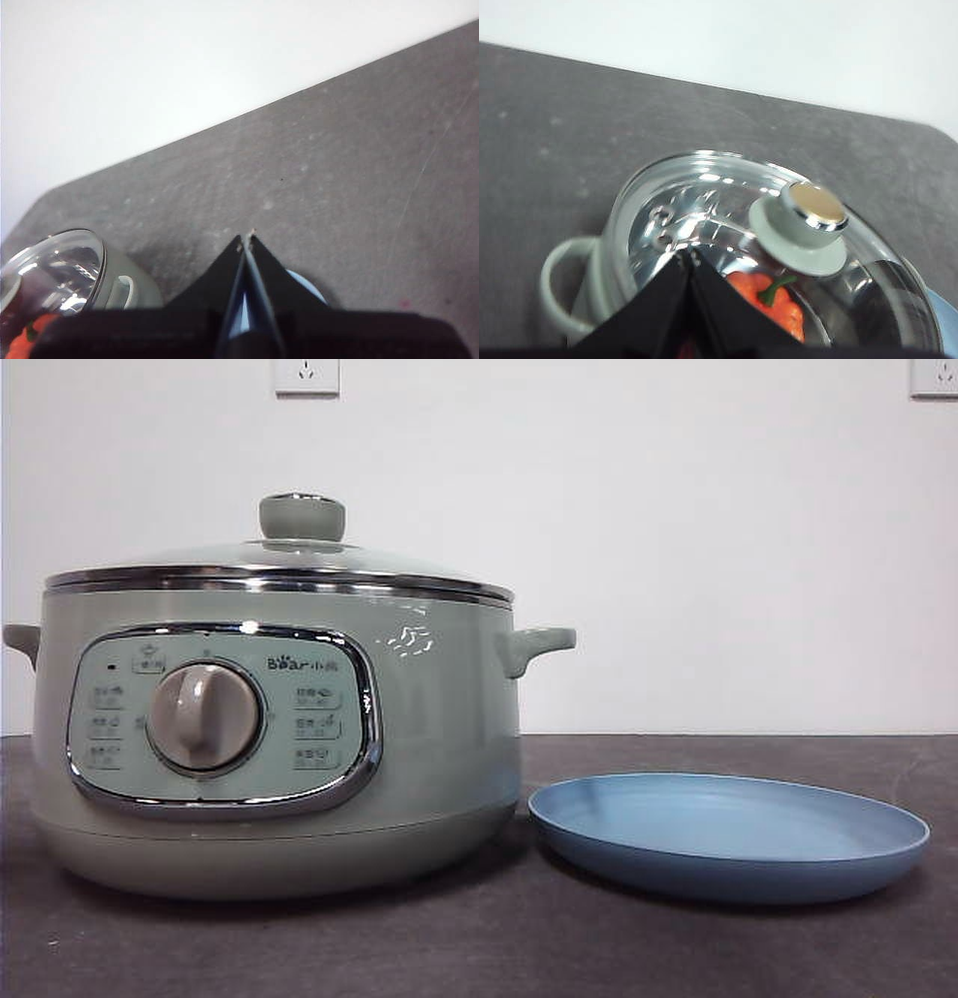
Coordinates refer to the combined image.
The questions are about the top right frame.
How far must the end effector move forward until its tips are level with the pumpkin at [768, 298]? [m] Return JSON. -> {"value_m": 0.154}
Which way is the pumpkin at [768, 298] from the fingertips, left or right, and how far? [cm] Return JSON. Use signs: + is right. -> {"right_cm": 5.8}
